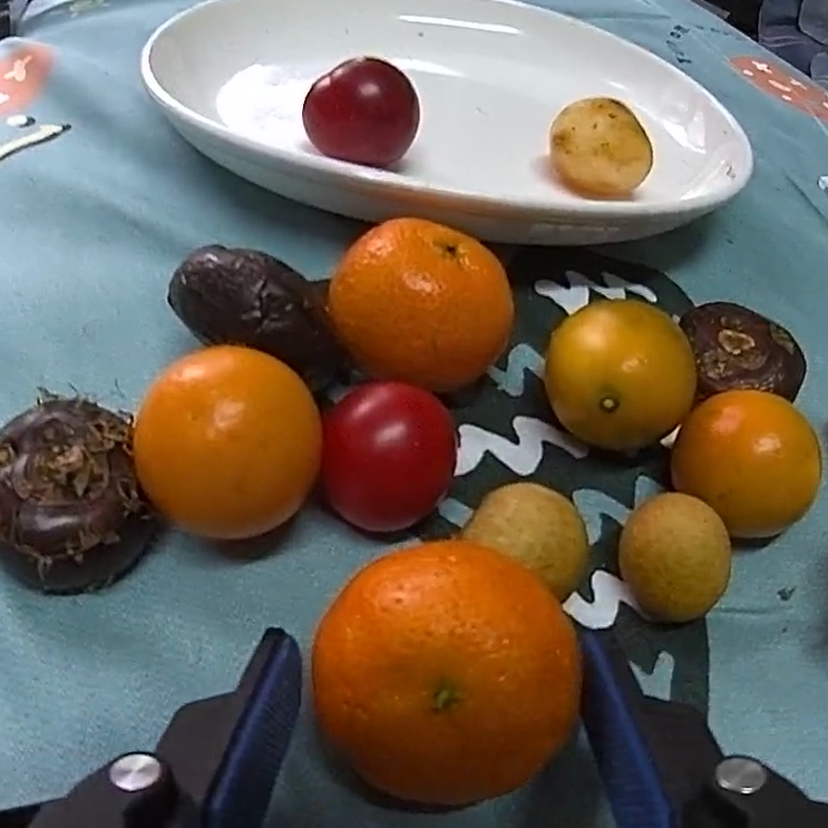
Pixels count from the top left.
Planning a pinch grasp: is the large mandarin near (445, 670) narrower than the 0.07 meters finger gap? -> yes
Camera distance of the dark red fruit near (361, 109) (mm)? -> The z-distance from the camera to the dark red fruit near (361, 109) is 197 millimeters.
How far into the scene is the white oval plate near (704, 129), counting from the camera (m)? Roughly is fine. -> Looking through the camera, the white oval plate near (704, 129) is about 0.27 meters away.
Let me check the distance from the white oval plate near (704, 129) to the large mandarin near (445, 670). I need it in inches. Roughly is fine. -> The white oval plate near (704, 129) and the large mandarin near (445, 670) sit about 11 inches from each other.
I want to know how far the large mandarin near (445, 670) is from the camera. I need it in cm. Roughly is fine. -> The large mandarin near (445, 670) has a depth from the camera of 10 centimeters.
